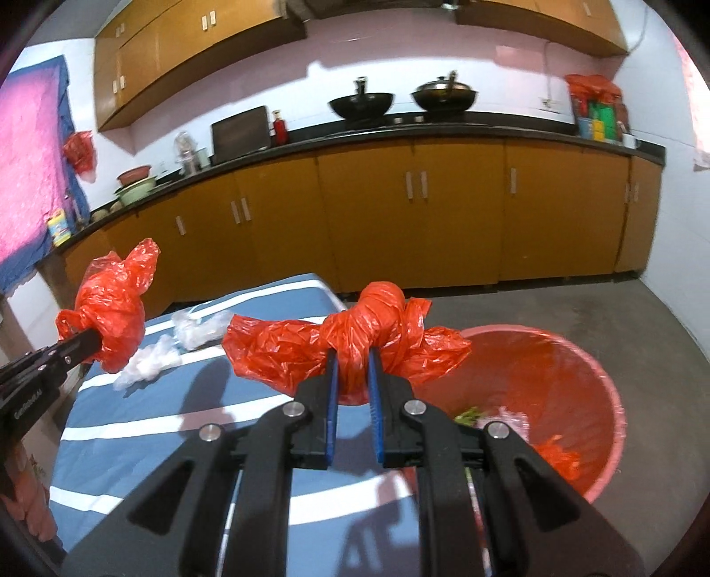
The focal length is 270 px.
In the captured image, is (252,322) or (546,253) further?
(546,253)

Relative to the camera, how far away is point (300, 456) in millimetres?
64

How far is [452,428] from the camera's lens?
0.068 meters

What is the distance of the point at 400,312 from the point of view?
13.6 centimetres

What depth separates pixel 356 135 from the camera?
2.965 ft

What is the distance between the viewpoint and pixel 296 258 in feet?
4.036

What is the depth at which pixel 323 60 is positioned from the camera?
1.149 metres

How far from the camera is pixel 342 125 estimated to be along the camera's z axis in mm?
1348

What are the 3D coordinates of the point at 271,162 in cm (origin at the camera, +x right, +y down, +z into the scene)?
(-33.6, -52.4, 99.9)

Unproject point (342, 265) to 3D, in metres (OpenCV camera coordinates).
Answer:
(-0.049, -0.108, 1.223)

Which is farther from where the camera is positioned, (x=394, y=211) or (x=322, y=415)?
(x=394, y=211)

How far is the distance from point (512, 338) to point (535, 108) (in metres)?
1.638

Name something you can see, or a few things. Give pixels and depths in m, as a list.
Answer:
- red bottle (279,126): 1.326 m
- long black countertop (443,126): 0.846 m

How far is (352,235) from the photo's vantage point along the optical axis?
1.138m

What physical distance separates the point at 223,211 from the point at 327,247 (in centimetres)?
52.4

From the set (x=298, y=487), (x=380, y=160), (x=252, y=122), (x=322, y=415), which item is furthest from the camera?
(x=252, y=122)

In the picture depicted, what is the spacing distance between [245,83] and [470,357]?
1854 millimetres

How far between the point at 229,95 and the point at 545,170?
1825 millimetres
